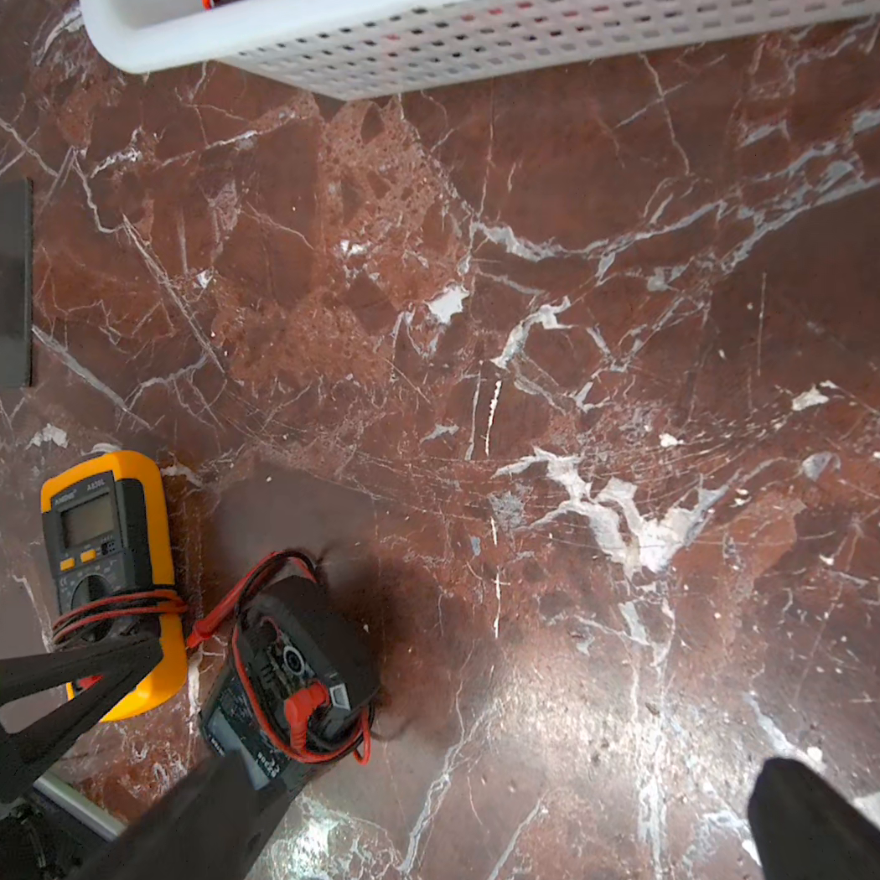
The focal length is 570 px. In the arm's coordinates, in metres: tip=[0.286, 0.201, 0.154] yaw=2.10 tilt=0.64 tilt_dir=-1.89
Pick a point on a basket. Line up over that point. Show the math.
Basket: pixel (494, 30)
Where the gripper would land: (662, 593)
Gap right in the image ≈ -0.049 m
Gap up in the image ≈ 0.193 m
Image right, in the arm's axes = (cos(yaw), sin(yaw)) = (cos(2.10), sin(2.10)) = (-0.505, 0.863)
Image up, in the arm's axes = (-sin(yaw), cos(yaw)) = (-0.863, -0.505)
Move = gap right × image right + gap up × image up = -0.049 × (-0.505, 0.863) + 0.193 × (-0.863, -0.505) = (-0.142, -0.140) m
New position = tip + move = (0.286, 0.201) + (-0.142, -0.140) = (0.144, 0.061) m
Length of the move = √((-0.142)² + (-0.140)²) = 0.199 m
Lined up already (within 0.02 m)? 0.199 ≥ 0.02, so no
